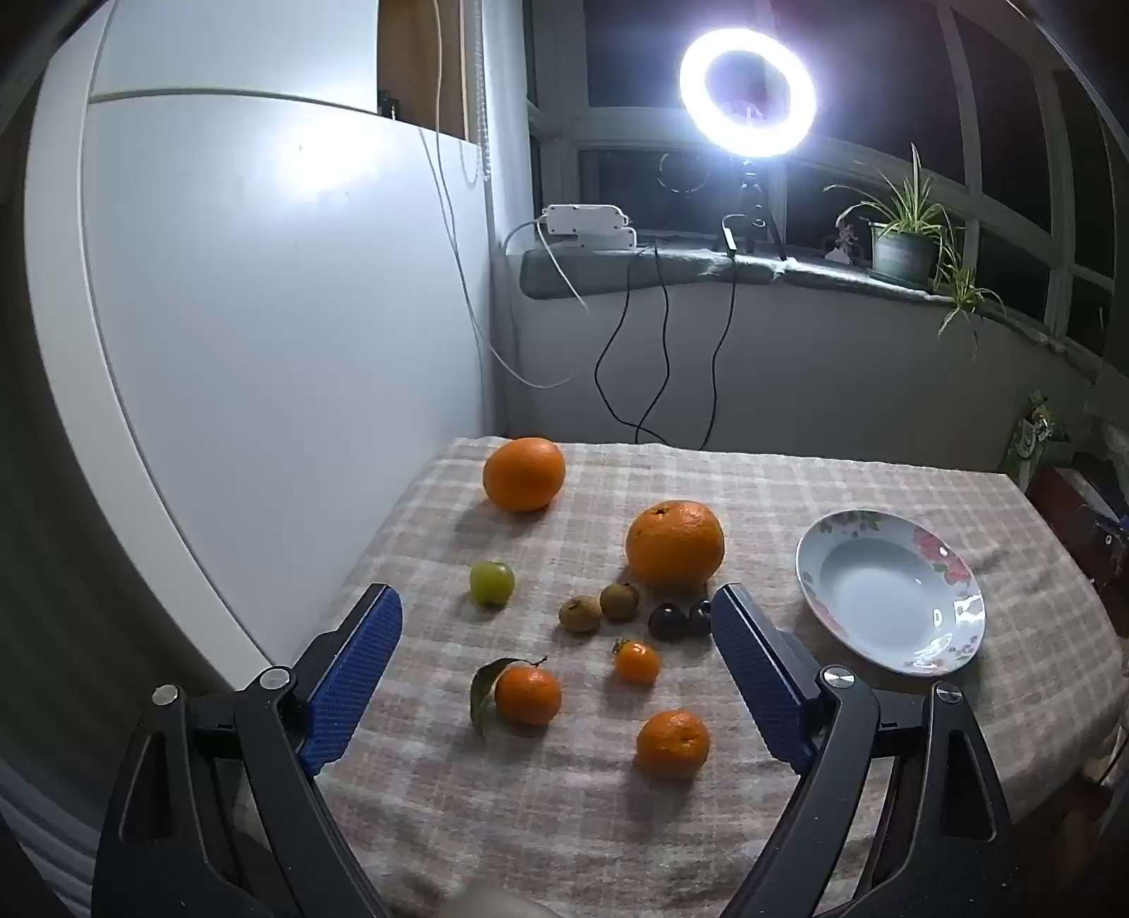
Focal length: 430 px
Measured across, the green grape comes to 33 millimetres.
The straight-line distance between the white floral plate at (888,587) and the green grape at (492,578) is 324 millimetres.
